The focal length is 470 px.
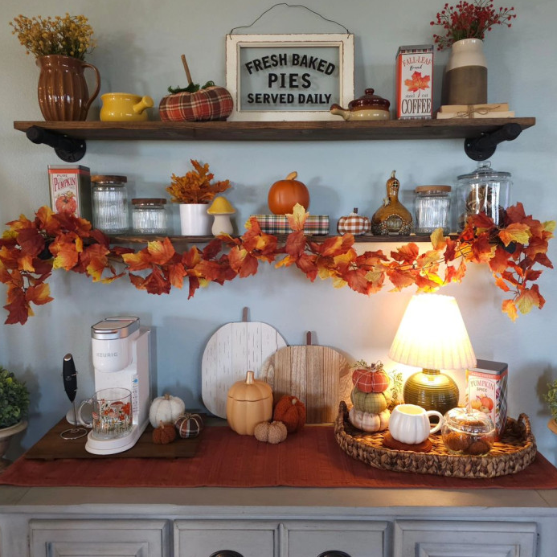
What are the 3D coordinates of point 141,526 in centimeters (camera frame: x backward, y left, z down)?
(-116, 34, 61)

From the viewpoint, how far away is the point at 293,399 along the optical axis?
5.03ft

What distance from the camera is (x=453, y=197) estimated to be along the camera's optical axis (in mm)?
1584

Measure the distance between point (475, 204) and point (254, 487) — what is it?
102cm

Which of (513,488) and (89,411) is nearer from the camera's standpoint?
(513,488)

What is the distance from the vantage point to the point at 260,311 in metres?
1.65

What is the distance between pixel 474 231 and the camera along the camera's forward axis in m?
1.38

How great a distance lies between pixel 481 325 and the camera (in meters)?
1.63

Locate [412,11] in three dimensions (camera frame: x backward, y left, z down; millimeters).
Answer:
(-1527, -433, -860)

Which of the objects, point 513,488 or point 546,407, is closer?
point 513,488

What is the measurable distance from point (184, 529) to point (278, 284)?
2.62ft

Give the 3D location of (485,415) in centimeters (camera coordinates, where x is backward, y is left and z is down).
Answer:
(-132, -58, 38)

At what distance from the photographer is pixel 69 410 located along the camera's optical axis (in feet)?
5.19

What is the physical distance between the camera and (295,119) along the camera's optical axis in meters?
1.54

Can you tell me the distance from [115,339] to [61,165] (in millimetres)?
558

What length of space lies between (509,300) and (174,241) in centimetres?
106

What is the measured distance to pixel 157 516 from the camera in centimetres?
117

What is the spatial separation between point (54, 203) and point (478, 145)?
4.42ft

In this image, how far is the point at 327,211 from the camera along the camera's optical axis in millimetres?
1604

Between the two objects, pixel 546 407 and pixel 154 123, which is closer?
pixel 154 123

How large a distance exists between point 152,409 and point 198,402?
0.21m
